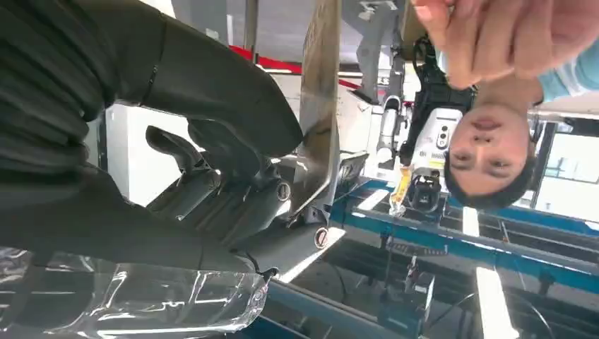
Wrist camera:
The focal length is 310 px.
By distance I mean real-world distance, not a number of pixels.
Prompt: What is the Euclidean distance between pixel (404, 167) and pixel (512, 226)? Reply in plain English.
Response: My estimate is 467 centimeters.

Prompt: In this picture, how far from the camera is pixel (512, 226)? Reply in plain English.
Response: It's 521 centimeters away.

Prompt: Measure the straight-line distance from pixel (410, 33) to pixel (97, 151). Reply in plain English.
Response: 330 centimeters

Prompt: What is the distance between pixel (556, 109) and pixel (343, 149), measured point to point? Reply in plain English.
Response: I get 540 centimeters.

